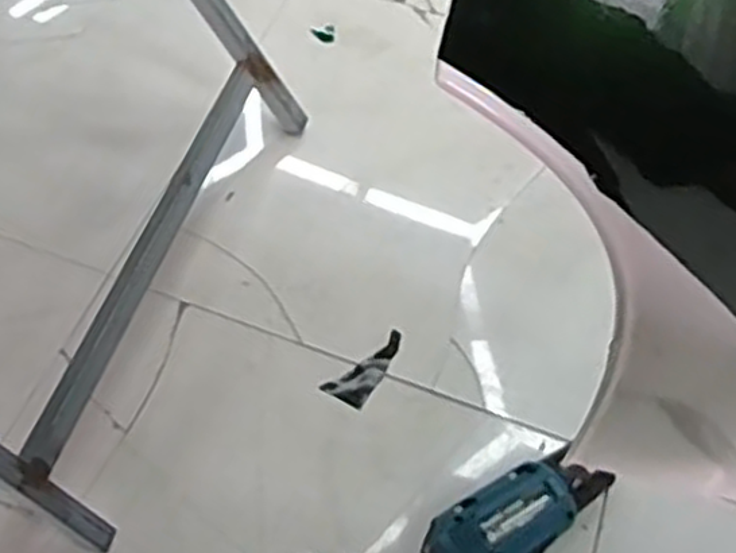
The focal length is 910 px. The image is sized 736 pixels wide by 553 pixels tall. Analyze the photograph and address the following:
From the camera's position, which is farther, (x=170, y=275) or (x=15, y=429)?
(x=170, y=275)

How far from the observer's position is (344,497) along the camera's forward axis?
941 mm

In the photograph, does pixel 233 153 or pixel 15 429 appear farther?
pixel 233 153

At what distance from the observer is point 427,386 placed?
1024 millimetres

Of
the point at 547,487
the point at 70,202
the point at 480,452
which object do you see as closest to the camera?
the point at 547,487

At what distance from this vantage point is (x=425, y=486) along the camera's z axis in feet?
3.153

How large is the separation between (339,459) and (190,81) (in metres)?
0.563

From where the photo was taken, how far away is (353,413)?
0.995 metres

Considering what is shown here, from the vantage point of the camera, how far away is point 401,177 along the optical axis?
3.894ft

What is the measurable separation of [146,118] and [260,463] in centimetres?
49.6

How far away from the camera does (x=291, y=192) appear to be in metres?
1.141

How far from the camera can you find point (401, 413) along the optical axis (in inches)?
39.48

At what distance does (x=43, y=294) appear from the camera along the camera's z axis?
1026 millimetres

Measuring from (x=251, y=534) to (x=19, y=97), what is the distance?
0.683 m

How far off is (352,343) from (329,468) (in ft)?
0.490

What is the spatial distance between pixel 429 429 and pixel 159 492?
29.2cm

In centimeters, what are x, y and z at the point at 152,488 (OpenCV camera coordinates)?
(-22.2, 21.6, 93.2)

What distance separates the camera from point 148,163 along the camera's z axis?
1.128 meters

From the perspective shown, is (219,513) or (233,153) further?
(233,153)

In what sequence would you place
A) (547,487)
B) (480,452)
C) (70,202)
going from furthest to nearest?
1. (70,202)
2. (480,452)
3. (547,487)

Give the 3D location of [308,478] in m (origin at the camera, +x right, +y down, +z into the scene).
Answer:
(-0.064, 0.206, 0.947)

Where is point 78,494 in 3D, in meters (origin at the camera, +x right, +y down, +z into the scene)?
(-0.294, 0.220, 0.916)

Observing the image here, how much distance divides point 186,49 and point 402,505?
0.709 meters
